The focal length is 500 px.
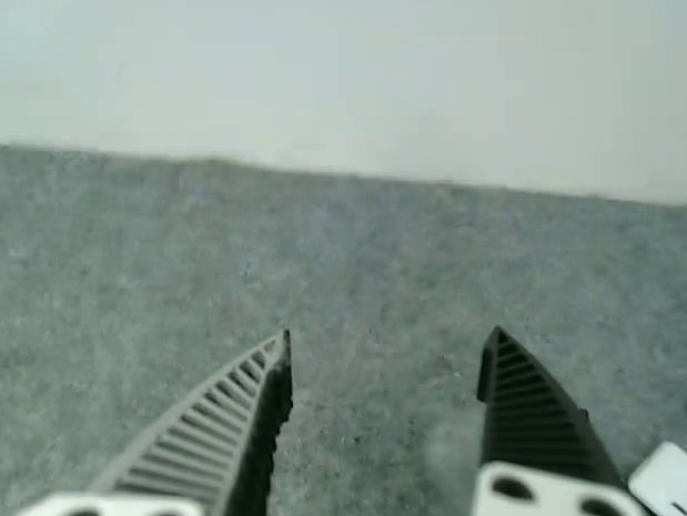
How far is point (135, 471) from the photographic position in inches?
3.14

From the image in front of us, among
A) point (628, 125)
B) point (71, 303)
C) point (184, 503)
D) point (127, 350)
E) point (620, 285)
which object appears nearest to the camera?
point (184, 503)

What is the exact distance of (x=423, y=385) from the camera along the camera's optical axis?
271 mm

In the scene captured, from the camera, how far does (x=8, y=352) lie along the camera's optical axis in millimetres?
266

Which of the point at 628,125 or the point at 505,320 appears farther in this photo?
the point at 628,125

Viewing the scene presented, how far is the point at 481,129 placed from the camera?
0.379m

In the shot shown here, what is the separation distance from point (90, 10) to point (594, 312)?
37.6cm

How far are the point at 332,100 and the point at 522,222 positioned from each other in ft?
0.550

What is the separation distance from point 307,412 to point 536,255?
19.8 cm

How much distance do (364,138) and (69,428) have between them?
27.1 cm

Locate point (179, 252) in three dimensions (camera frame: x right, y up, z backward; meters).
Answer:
(-0.107, 0.004, -0.326)

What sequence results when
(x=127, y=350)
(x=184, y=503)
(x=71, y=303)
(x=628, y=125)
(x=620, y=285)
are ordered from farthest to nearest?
1. (x=628, y=125)
2. (x=620, y=285)
3. (x=71, y=303)
4. (x=127, y=350)
5. (x=184, y=503)

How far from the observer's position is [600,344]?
0.300 m

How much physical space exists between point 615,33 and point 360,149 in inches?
7.35

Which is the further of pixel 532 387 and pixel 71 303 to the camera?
pixel 71 303

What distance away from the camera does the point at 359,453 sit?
24.2 cm

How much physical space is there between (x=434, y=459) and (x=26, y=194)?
12.80 inches

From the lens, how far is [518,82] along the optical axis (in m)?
0.351

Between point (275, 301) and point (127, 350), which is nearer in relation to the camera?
point (127, 350)

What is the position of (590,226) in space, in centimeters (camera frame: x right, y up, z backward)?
(18.6, 2.3, -37.8)

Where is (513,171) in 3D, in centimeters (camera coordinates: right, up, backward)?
(13.7, 7.0, -40.4)

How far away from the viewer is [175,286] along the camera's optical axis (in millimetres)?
306

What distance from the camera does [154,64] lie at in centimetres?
35.0
